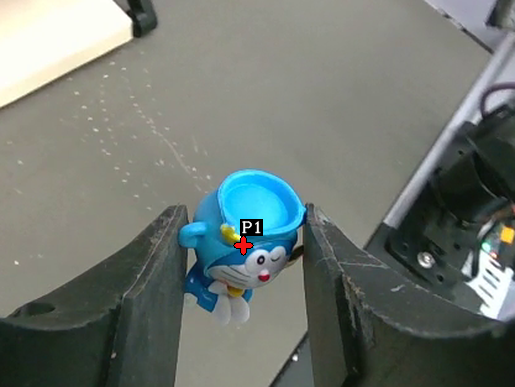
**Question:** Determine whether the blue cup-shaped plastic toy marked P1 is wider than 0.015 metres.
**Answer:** Yes

